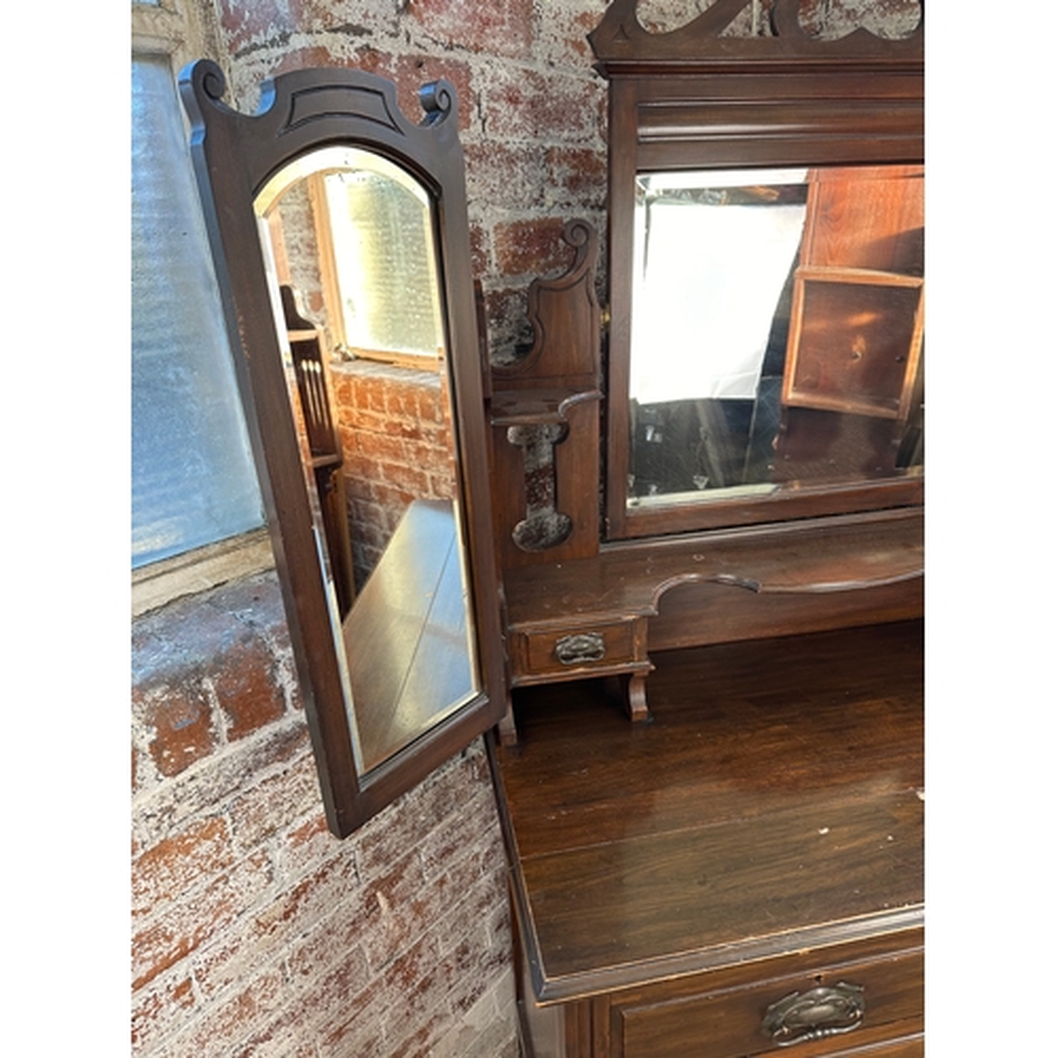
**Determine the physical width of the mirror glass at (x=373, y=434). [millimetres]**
153 mm.

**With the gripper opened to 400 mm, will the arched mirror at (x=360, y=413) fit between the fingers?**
Yes.

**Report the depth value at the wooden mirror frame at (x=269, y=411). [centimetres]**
79.0 cm.

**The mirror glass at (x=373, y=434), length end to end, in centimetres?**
59.2 cm.

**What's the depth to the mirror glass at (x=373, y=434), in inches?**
36.4 in.

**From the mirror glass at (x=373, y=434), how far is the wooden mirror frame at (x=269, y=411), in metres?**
0.150 m.

